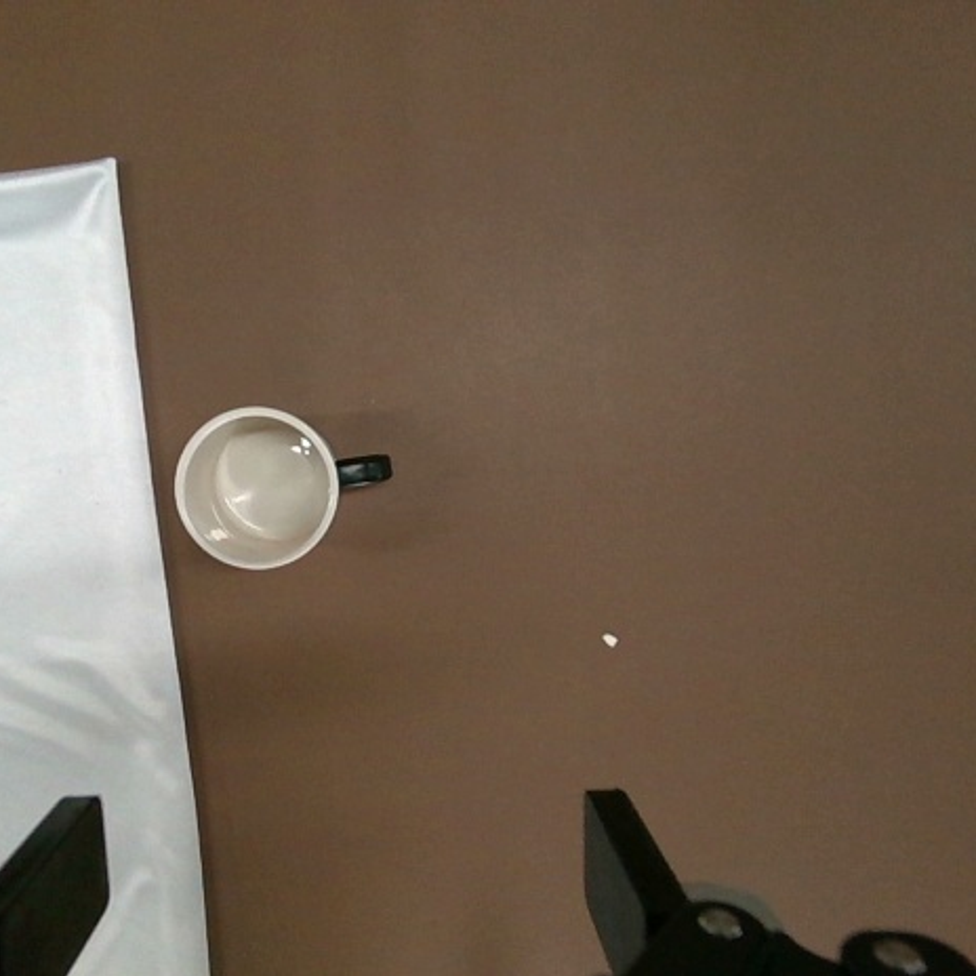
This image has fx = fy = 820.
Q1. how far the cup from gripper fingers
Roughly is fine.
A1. 407 mm

